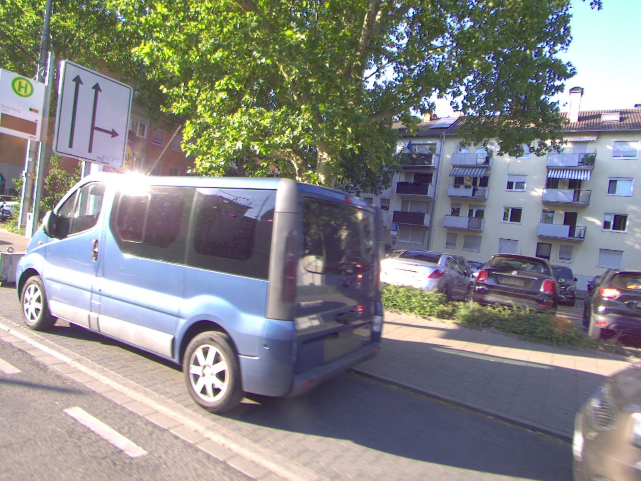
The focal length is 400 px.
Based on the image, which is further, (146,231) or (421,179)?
(421,179)

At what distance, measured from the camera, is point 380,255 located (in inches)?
167

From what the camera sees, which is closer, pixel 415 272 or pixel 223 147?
pixel 415 272

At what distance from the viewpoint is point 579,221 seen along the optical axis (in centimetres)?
3176

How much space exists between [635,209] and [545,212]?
255 inches

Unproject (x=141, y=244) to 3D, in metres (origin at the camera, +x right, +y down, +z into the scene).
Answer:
(-1.73, 0.04, 3.88)

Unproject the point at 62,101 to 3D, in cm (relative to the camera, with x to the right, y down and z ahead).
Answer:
(-456, -236, 719)

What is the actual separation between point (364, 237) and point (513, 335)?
15.9ft

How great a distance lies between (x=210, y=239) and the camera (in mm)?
3727

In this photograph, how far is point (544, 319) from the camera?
7.29 metres

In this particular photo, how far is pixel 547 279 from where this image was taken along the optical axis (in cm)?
825

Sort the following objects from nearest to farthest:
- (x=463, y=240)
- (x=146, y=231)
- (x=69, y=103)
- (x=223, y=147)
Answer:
(x=146, y=231), (x=69, y=103), (x=223, y=147), (x=463, y=240)

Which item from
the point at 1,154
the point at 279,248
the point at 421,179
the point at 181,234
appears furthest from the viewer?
the point at 421,179

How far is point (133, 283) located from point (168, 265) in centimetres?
61

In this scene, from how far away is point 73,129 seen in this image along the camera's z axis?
24.2 feet

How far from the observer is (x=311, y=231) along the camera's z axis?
3124 mm

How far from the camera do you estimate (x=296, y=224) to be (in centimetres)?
298

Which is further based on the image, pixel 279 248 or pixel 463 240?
pixel 463 240

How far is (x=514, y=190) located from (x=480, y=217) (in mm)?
6404

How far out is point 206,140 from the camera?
505 inches

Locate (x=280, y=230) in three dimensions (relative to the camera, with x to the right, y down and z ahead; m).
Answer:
(-0.29, -0.07, 2.94)

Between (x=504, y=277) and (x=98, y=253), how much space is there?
7.74 meters

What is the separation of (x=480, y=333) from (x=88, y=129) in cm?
819
